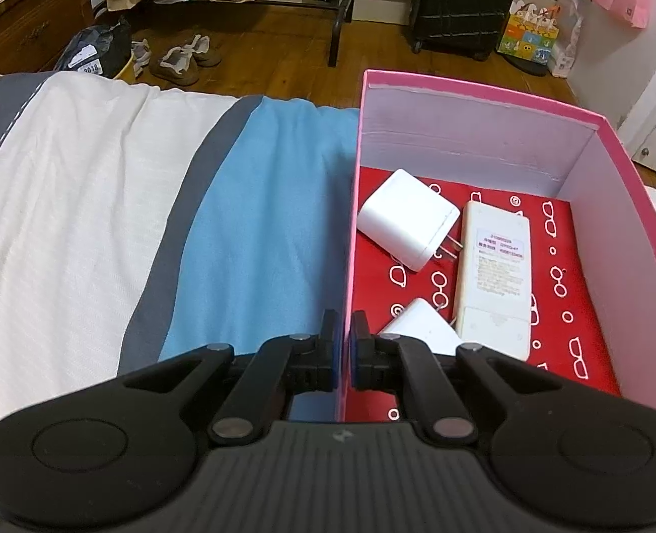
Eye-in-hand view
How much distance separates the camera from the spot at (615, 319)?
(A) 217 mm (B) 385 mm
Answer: A
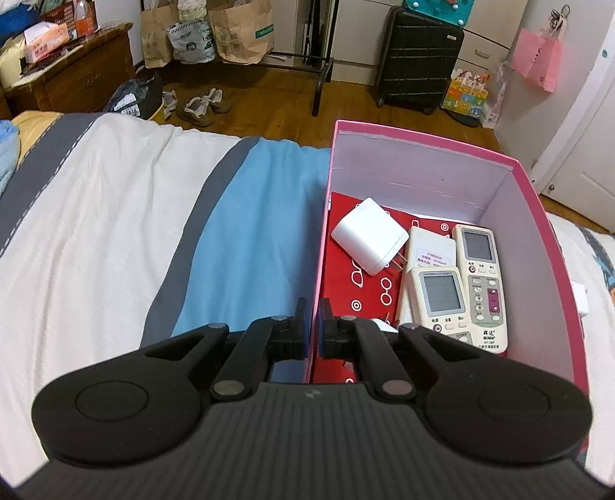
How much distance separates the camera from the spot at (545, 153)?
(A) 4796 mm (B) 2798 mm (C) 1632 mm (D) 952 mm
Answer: D
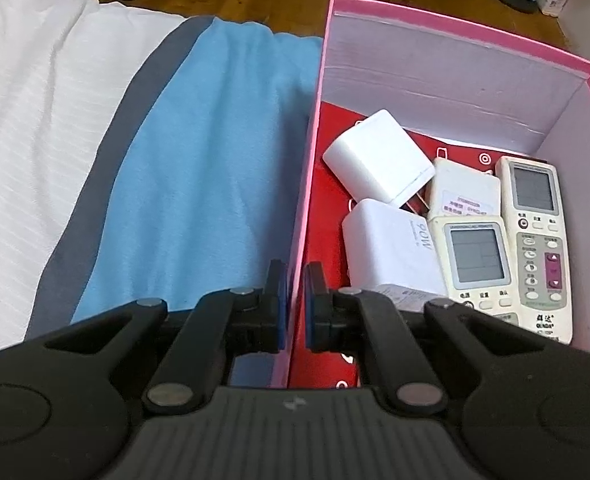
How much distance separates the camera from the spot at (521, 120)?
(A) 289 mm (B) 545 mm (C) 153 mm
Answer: A
